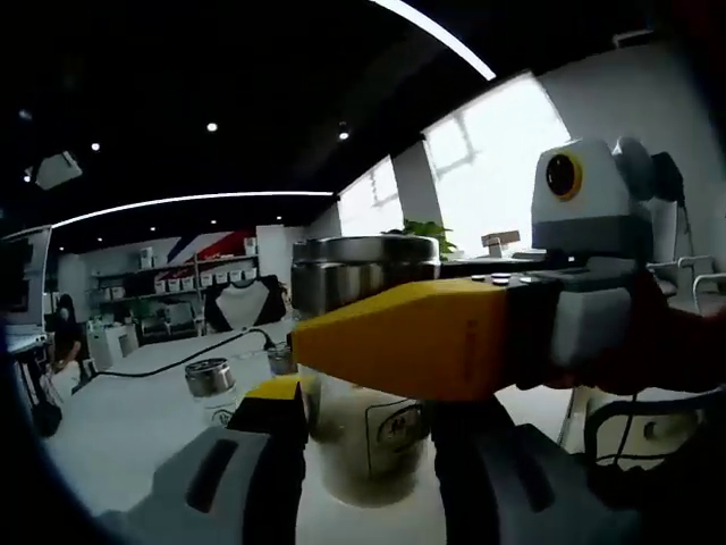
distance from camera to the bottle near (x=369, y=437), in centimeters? 7.1 centimeters
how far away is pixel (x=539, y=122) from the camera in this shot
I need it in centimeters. 153.7 centimeters
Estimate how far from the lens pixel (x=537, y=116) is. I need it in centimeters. 153.1 centimeters
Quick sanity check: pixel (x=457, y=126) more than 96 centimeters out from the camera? yes
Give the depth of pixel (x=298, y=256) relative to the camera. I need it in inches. 3.0 inches
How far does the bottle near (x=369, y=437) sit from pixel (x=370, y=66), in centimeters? 267.5 centimeters
